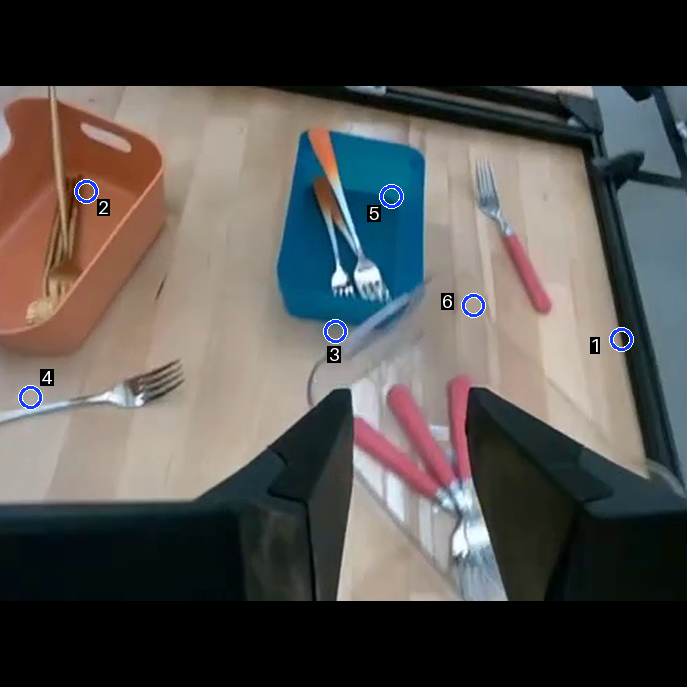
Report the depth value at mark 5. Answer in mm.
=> Roughly 516 mm
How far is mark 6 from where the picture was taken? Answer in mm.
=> Roughly 482 mm
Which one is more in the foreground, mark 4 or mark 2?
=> Mark 4
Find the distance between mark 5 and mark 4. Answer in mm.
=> Roughly 393 mm
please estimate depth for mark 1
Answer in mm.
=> Roughly 492 mm
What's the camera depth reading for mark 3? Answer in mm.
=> Roughly 446 mm
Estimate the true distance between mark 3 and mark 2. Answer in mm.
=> Roughly 280 mm
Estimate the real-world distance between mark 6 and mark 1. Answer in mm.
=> Roughly 171 mm
